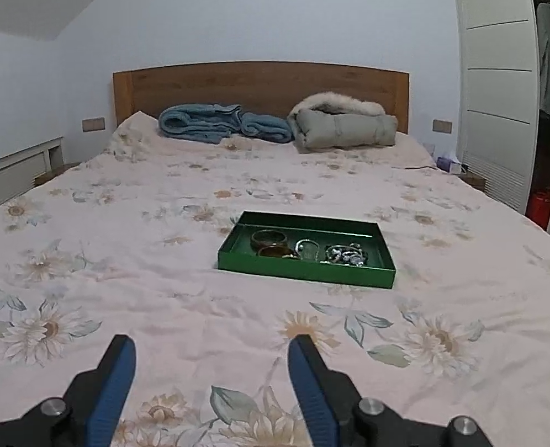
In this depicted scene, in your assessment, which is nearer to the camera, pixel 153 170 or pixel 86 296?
pixel 86 296

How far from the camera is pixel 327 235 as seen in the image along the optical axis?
722 mm

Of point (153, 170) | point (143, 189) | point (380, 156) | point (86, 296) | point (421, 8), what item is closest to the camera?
point (86, 296)

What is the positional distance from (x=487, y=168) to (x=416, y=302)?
1902 millimetres

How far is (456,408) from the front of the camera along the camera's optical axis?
30.3 cm

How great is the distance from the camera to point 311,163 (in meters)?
1.402

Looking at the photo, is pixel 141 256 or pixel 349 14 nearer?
pixel 141 256

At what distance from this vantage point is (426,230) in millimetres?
767

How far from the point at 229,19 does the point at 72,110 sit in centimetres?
119.7

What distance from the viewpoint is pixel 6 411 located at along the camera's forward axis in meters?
0.245

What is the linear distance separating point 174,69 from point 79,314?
5.936 feet

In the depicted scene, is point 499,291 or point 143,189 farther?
point 143,189

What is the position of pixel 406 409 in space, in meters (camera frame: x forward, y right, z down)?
(0.307, 0.150, 0.193)

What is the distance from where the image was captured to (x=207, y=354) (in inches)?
14.91

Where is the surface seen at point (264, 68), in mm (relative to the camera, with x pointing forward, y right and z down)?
(1889, -33, -927)

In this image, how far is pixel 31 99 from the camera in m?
1.547

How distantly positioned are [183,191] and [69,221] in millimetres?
358

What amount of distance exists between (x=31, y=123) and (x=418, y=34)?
2.530 metres

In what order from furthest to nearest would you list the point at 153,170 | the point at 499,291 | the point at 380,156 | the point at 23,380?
the point at 380,156, the point at 153,170, the point at 499,291, the point at 23,380

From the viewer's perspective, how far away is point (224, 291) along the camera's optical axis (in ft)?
1.663

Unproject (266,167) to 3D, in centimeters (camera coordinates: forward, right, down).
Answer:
(131.6, -2.8, -21.8)

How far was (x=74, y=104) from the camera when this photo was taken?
189.3 cm

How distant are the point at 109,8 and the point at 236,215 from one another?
188.7 centimetres
